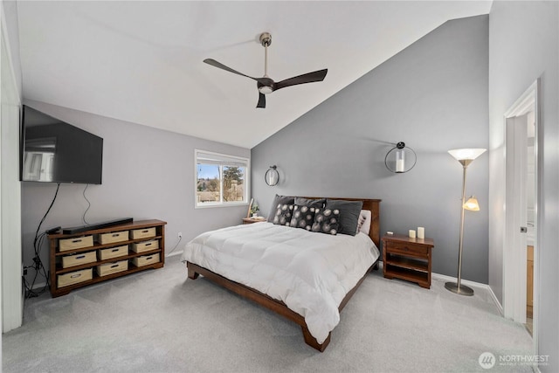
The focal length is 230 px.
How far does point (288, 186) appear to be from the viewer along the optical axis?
490 centimetres

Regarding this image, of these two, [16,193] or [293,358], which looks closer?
[293,358]

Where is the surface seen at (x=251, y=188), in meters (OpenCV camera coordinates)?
(-0.68, 0.04, 5.62)

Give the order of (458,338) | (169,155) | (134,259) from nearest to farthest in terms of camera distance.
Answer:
(458,338), (134,259), (169,155)

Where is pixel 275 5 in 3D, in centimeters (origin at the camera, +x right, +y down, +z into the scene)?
(-4, -185, 232)

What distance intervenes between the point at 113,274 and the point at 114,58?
2.61 metres

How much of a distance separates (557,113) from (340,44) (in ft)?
7.67

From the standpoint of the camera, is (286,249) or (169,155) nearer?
(286,249)

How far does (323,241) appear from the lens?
2.71m

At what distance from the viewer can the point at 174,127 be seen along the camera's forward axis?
3.95 meters

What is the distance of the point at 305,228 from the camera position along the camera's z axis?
135 inches

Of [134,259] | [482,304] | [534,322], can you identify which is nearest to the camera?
[534,322]

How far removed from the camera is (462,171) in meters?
3.07

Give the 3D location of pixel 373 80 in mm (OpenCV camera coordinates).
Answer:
(1569, -1766, 3797)

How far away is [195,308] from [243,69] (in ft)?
9.62

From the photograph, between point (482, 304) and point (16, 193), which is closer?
point (16, 193)

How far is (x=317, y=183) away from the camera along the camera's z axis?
445cm

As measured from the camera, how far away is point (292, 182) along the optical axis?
4.84m

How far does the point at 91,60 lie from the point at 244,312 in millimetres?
3073

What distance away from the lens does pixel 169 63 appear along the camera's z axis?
267 centimetres

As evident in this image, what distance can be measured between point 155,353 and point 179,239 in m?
2.60

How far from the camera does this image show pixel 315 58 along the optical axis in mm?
3164

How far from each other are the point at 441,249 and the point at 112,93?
491 cm
